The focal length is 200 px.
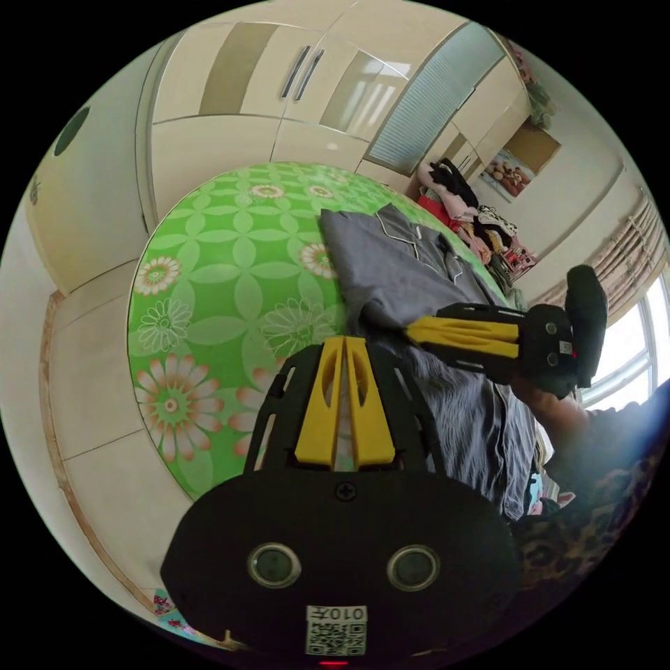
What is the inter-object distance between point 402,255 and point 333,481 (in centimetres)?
40.1

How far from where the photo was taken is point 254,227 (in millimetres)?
261

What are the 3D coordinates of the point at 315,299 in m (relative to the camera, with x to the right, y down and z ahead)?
(-0.027, -0.053, 0.243)

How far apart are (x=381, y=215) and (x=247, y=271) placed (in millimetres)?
391

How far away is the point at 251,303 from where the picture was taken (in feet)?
0.673

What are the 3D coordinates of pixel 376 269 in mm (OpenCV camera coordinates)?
(64, -119, 307)

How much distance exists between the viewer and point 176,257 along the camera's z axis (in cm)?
18.9

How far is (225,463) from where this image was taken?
13.2 cm

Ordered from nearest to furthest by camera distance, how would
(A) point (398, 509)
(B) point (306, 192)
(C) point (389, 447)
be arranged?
1. (A) point (398, 509)
2. (C) point (389, 447)
3. (B) point (306, 192)

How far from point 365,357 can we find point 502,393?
38.6 centimetres

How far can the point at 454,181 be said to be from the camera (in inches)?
31.74

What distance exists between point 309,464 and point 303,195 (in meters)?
0.484

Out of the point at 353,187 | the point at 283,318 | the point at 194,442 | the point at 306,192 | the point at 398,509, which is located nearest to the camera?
the point at 398,509

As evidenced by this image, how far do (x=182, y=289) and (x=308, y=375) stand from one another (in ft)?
0.649

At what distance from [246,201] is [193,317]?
26.4cm

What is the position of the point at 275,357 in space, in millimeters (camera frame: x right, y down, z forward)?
(-62, 15, 191)

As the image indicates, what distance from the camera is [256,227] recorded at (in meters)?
0.263

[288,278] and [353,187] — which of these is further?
[353,187]

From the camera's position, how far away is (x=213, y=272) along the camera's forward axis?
0.202 metres

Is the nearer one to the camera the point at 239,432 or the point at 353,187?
the point at 239,432

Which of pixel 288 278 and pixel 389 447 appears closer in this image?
pixel 389 447

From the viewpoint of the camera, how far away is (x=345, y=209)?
40.4 centimetres

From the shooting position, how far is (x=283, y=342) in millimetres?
202
